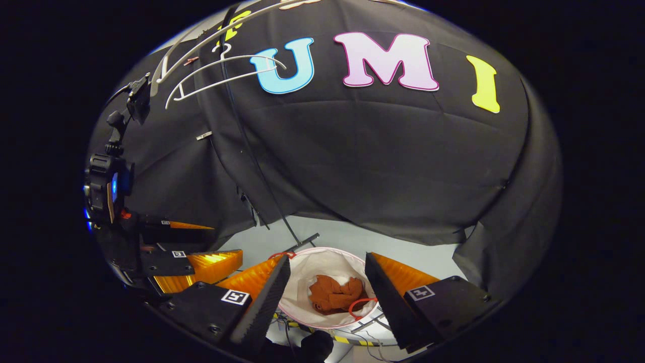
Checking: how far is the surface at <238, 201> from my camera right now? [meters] 1.182 m
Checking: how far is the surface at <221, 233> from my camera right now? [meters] 1.213 m
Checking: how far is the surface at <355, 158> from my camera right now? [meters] 0.711 m
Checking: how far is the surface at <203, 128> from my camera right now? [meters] 0.745 m
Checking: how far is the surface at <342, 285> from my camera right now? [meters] 0.658 m
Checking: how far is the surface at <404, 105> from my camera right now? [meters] 0.461 m
